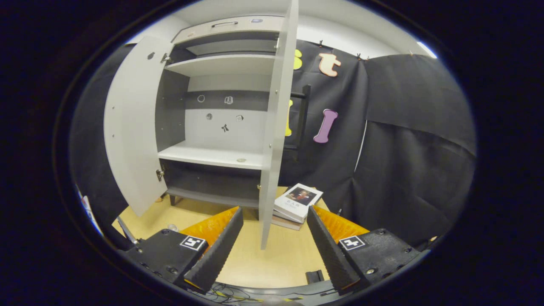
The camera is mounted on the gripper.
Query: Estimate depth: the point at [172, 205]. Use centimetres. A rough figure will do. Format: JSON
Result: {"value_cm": 61}
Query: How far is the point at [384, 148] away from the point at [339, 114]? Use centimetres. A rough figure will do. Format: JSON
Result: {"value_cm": 45}
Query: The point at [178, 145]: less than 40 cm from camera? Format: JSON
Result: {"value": false}
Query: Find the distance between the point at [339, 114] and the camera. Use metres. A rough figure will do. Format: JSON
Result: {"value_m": 0.91}
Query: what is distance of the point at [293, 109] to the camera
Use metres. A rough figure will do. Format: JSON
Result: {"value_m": 0.93}
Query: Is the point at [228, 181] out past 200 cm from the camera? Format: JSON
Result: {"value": false}
